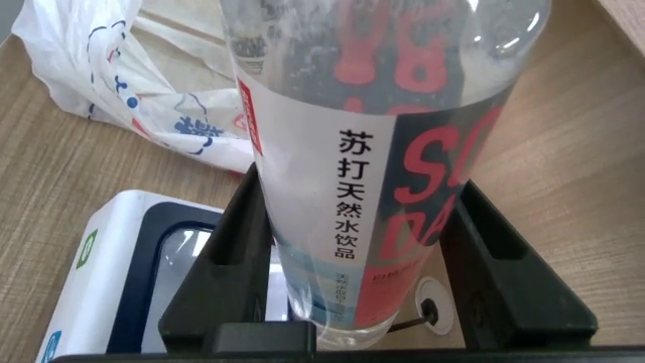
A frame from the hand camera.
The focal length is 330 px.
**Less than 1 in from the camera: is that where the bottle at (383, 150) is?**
No.

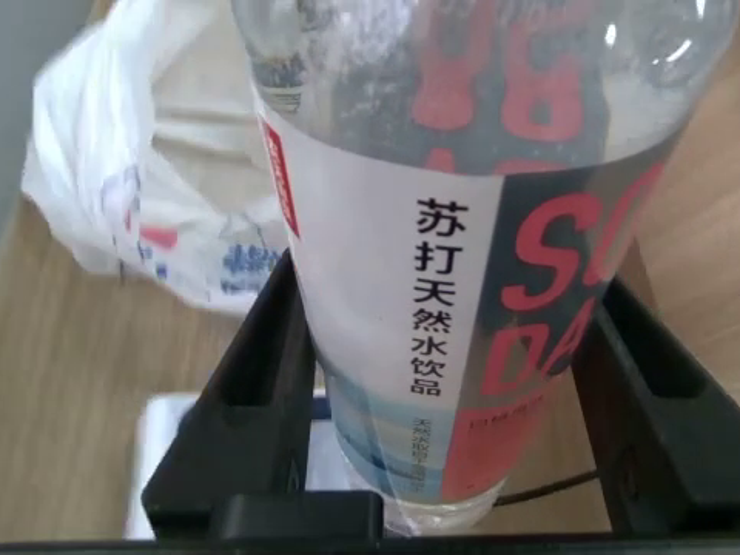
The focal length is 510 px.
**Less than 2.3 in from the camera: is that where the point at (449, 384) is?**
No.

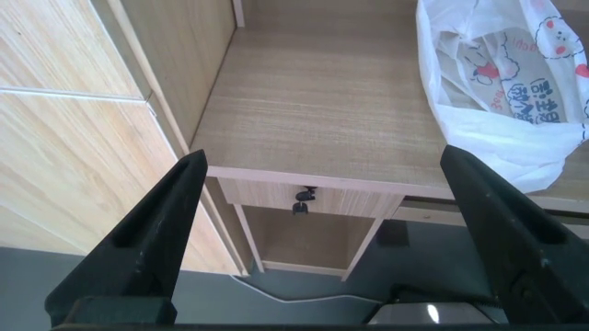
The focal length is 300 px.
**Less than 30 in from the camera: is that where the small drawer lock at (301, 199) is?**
Yes.

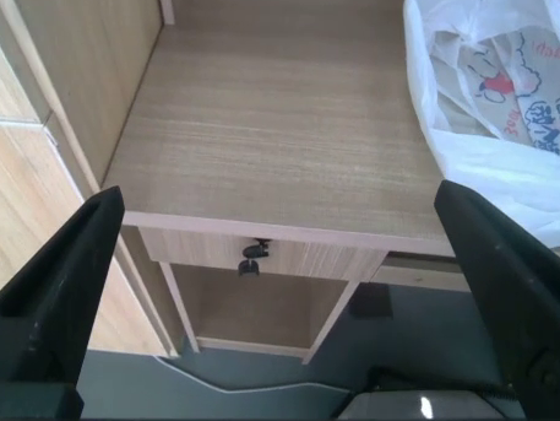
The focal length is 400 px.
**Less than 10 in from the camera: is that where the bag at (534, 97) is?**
No.

